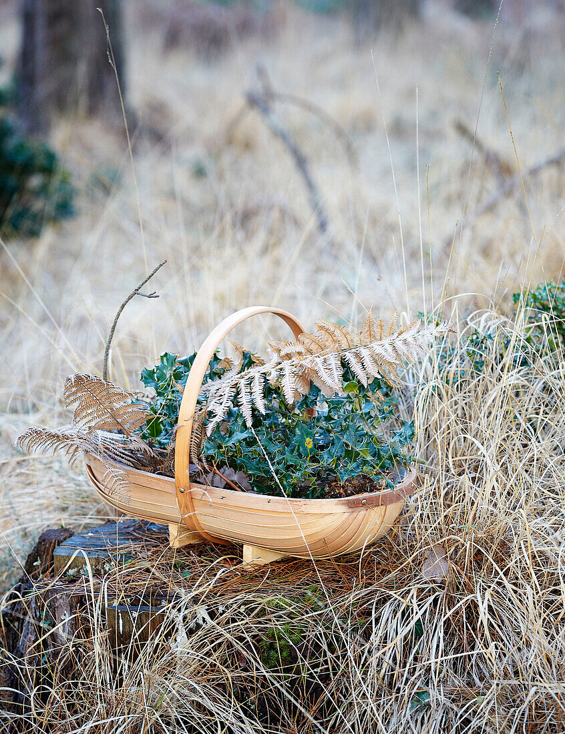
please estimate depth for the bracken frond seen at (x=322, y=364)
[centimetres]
roughly 114.0 centimetres
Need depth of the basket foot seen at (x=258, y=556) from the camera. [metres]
roughly 1.234 metres
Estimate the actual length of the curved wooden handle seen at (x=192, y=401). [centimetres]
roughly 30.5 centimetres
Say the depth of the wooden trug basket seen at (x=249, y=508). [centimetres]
roughly 116.1 centimetres
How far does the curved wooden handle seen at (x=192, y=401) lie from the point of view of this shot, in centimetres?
roughly 113.5 centimetres
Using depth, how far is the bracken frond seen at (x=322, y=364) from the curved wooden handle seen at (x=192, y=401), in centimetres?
roughly 18.7 centimetres
